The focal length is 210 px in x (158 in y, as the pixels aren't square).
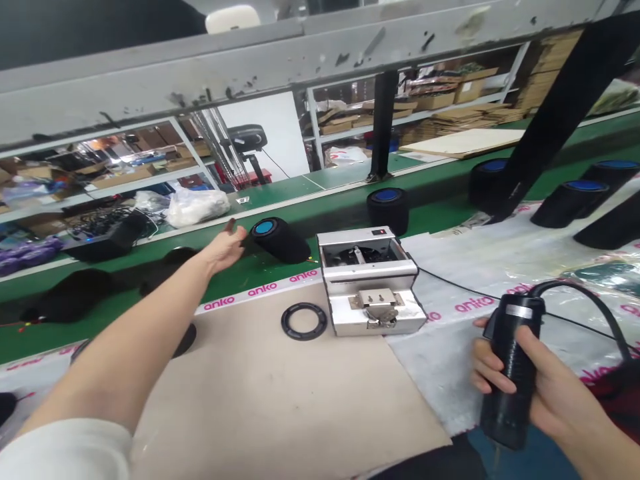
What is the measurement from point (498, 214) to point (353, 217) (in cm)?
31.9

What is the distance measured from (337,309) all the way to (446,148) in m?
1.083

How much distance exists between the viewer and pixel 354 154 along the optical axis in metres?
2.000

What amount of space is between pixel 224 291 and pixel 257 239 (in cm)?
26.6

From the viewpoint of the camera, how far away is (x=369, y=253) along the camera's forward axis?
0.388 metres

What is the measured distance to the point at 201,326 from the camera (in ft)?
1.253

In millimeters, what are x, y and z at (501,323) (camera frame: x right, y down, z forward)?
(224, 139, 290)

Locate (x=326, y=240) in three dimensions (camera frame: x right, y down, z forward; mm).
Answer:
(10, 2, 356)

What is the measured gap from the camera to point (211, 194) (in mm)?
757

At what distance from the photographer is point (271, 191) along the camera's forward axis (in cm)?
115.4

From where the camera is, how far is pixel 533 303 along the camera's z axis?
28.3cm

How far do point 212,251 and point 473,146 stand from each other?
3.735 feet

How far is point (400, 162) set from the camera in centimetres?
99.2

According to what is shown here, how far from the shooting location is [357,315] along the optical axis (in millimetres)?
303

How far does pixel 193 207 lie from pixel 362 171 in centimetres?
73.3

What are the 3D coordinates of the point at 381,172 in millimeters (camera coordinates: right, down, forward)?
(228, -339, 811)

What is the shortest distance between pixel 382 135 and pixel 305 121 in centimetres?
151.3

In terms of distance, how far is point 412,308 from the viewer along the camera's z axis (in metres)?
0.307
